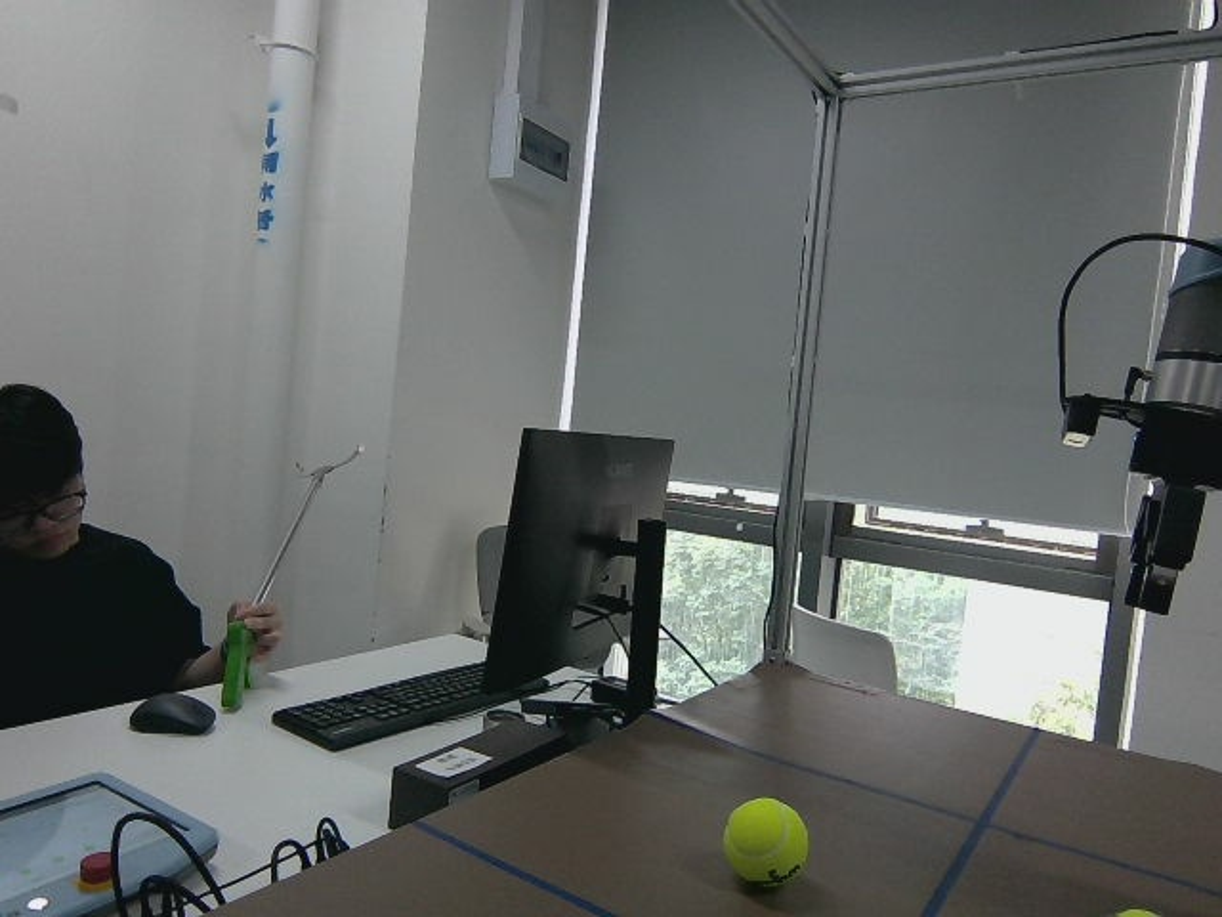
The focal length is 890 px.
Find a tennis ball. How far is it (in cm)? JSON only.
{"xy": [766, 841], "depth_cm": 70.7}
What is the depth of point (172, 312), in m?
2.457
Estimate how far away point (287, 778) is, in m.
1.062
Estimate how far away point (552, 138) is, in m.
2.826
